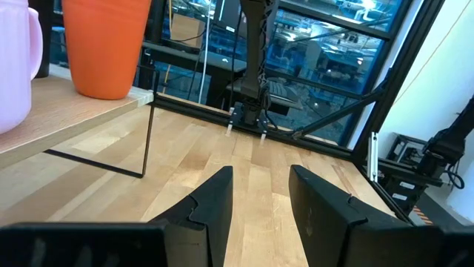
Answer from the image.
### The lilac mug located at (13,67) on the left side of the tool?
yes

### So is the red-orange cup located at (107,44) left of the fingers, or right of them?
Going by the photo, left.

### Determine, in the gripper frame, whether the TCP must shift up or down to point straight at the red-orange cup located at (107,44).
Shift up.

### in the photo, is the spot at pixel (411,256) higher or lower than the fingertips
In the photo, the spot at pixel (411,256) appears lower than the fingertips.

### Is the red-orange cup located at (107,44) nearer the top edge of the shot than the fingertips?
Yes.

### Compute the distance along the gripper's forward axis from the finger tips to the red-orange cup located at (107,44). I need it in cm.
16.3 centimetres.

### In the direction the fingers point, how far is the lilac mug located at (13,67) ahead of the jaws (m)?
0.050 metres along the approach axis.

